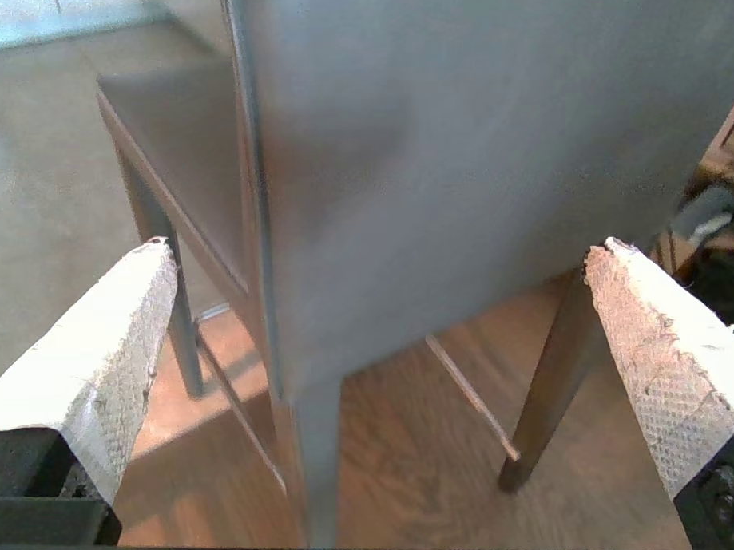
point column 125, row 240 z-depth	116.9 centimeters
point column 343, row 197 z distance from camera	22.6 centimeters
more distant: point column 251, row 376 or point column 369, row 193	point column 251, row 376
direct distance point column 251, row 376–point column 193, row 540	29.4 centimeters
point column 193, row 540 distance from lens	73.6 centimeters
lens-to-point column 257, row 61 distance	18.1 centimeters
